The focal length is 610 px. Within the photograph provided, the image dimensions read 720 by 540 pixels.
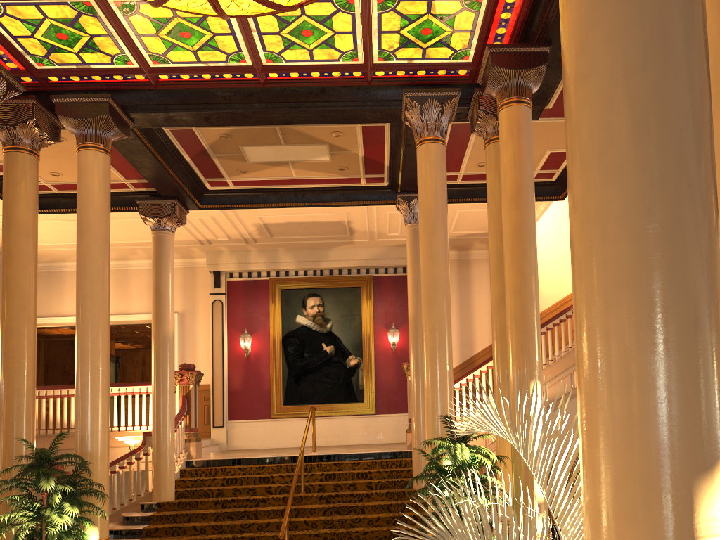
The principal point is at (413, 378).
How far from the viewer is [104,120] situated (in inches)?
274

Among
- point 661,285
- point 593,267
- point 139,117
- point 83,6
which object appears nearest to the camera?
point 661,285

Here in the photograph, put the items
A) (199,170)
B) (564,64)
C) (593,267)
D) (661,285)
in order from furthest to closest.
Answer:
(199,170) → (564,64) → (593,267) → (661,285)

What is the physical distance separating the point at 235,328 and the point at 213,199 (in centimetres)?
483

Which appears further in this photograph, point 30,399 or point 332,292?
point 332,292

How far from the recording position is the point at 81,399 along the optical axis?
6.80 meters

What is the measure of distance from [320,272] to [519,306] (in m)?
9.76

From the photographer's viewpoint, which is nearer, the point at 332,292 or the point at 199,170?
the point at 199,170

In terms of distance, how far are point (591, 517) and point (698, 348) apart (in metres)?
0.46

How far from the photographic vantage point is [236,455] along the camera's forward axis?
12.0m

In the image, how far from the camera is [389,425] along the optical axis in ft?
49.2

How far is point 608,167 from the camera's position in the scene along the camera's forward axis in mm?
1436

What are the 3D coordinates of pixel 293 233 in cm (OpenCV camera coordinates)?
(-258, -323, 1354)

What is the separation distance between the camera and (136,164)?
8.72 m

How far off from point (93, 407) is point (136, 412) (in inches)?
185

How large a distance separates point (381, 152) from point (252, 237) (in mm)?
5326

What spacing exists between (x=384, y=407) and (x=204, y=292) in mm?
5380

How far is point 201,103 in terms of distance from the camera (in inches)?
288

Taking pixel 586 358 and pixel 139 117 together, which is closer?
pixel 586 358

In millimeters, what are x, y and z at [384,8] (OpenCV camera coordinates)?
(-289, -3673, 6067)

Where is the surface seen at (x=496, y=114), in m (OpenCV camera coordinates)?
(0.98, -3.07, 7.08)

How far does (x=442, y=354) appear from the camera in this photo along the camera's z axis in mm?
7004

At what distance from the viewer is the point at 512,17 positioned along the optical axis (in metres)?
6.28
